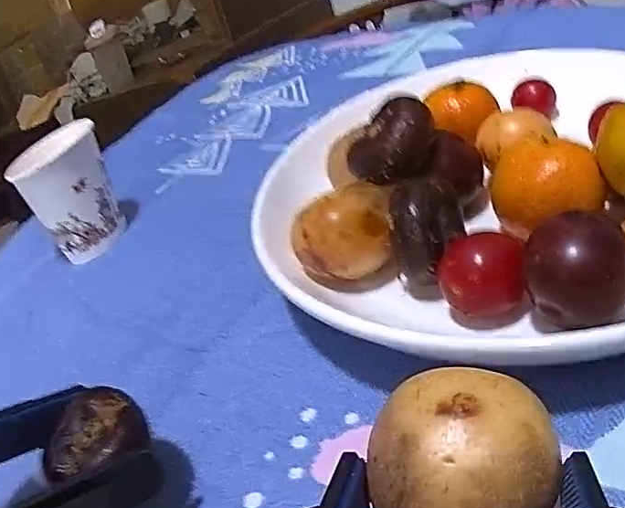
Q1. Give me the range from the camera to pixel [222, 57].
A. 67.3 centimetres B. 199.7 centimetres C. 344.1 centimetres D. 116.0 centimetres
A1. D

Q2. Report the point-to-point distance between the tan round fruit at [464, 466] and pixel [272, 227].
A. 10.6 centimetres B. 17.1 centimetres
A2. B

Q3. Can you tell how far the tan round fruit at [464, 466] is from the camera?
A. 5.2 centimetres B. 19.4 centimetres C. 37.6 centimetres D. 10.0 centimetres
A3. D

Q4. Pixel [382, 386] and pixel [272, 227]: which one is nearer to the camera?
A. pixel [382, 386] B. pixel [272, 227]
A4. A

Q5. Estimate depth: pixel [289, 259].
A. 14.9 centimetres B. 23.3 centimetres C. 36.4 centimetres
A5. B

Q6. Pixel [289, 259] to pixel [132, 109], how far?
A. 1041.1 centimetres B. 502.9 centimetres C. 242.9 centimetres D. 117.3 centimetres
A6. D

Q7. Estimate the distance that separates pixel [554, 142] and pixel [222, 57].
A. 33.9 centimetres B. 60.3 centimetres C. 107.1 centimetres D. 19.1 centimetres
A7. C

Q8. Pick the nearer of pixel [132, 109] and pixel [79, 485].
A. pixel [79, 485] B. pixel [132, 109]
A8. A

